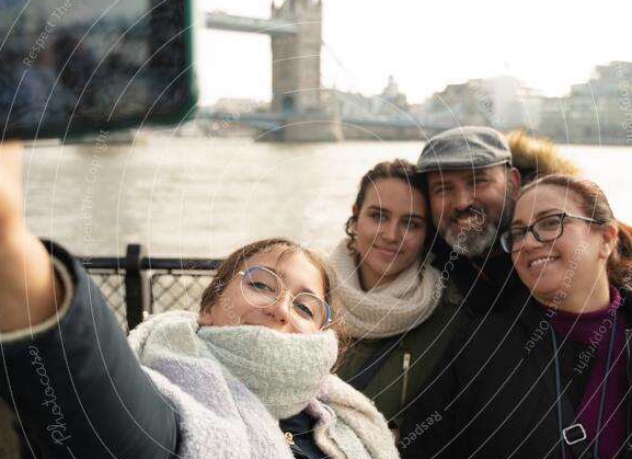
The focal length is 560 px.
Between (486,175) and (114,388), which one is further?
(486,175)

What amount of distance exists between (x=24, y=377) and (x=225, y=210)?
586mm

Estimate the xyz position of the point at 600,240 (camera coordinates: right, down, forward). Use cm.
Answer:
(42, 2, 82)

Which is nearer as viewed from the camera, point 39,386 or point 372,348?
point 39,386

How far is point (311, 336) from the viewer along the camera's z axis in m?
0.61

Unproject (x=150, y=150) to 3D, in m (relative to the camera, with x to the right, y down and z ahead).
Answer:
(-0.22, -0.11, 0.75)

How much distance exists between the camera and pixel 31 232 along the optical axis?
1.27 feet

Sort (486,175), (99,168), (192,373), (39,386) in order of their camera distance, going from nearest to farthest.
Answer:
(39,386)
(192,373)
(99,168)
(486,175)

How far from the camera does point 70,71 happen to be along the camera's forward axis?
0.60 meters

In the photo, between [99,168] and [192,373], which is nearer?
[192,373]

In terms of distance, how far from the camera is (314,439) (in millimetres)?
659

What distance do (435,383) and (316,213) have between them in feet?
1.31

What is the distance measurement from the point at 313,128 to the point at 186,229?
1.62ft

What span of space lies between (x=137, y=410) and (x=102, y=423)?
0.03 metres

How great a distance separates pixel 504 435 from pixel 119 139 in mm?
659

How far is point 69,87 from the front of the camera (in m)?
0.59

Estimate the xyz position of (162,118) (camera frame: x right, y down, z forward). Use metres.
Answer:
(-0.16, -0.11, 0.57)

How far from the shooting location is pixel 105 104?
0.59 metres

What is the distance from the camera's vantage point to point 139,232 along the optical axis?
2029 millimetres

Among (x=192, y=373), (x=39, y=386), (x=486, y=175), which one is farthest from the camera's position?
(x=486, y=175)

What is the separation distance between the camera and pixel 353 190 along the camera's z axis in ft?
3.29

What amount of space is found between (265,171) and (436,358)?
1.33 ft

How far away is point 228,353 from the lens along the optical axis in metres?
0.60
